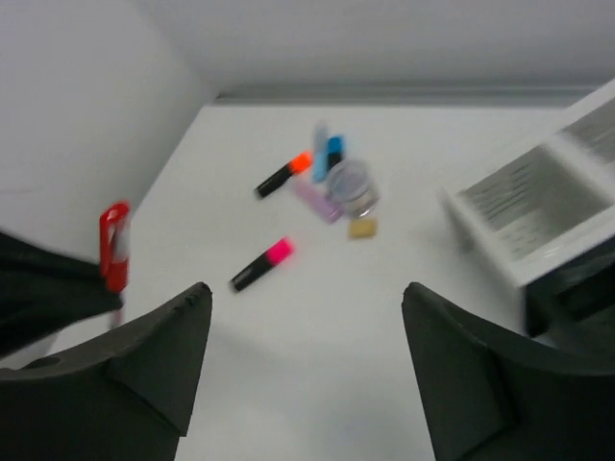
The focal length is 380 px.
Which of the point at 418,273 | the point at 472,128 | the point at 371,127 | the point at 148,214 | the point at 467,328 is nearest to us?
the point at 467,328

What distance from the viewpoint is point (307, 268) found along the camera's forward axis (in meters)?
0.51

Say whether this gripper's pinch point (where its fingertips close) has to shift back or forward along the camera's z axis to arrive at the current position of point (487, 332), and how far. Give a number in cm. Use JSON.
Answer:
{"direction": "back", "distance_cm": 5.7}

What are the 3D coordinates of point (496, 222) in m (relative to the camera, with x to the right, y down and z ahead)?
(0.185, -0.011, 0.379)

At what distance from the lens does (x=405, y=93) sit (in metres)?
0.61

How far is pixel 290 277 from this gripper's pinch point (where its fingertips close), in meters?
0.37

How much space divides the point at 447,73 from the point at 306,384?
48.8 centimetres

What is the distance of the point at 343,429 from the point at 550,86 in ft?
1.64

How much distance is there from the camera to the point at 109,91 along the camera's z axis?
76.3cm

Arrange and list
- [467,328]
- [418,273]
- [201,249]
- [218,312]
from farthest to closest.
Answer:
[201,249] → [218,312] → [418,273] → [467,328]

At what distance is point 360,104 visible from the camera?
62.6 cm

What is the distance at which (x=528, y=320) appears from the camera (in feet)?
1.05

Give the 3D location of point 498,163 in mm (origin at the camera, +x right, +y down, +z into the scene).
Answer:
(154, -58, 311)

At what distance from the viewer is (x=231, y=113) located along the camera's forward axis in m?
0.78

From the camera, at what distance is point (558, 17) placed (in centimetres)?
43.3

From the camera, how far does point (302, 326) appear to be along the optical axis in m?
0.47

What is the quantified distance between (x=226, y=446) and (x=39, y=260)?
0.34 meters

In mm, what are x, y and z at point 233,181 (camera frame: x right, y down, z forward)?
(-140, -90, 666)

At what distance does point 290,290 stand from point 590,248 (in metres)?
0.34

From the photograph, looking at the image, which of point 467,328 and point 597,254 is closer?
point 467,328

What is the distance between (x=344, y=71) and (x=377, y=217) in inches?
12.54

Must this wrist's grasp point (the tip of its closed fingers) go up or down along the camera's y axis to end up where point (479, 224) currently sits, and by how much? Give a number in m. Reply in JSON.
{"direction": "up", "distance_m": 0.030}

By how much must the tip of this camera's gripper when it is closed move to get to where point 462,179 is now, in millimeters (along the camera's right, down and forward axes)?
(130, -69, 172)

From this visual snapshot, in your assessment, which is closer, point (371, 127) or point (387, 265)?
point (387, 265)

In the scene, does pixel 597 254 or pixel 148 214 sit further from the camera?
pixel 148 214

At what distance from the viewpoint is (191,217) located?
26.42 inches

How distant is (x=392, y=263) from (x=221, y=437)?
0.959 feet
